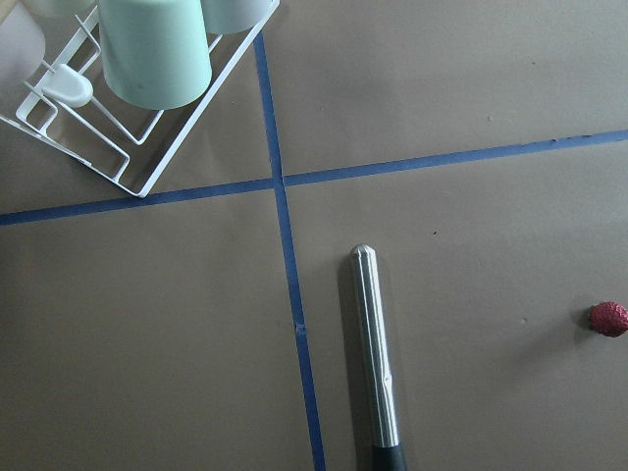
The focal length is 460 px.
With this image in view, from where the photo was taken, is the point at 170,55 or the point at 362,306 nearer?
the point at 170,55

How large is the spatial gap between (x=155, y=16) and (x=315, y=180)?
191 mm

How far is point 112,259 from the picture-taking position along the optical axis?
0.401 metres

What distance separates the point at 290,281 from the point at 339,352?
77 millimetres

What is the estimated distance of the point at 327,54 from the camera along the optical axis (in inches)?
16.71

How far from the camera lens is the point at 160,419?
1.293 feet

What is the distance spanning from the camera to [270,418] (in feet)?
1.309

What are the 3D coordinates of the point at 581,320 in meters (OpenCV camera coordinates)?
(0.246, 0.076, 0.420)

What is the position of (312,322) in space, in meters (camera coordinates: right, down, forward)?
(-0.002, 0.075, 0.407)

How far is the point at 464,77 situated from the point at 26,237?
423mm

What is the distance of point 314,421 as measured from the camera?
1.315 feet

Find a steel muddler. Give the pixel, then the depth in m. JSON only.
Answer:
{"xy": [372, 354], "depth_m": 0.391}

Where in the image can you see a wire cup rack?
(180, 139)

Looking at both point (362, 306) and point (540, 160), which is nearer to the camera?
point (362, 306)

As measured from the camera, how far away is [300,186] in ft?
1.361

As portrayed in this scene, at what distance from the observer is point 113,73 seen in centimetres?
30.4

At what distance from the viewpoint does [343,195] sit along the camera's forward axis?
416 millimetres

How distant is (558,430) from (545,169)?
0.785 feet

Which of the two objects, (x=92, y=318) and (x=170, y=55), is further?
(x=92, y=318)
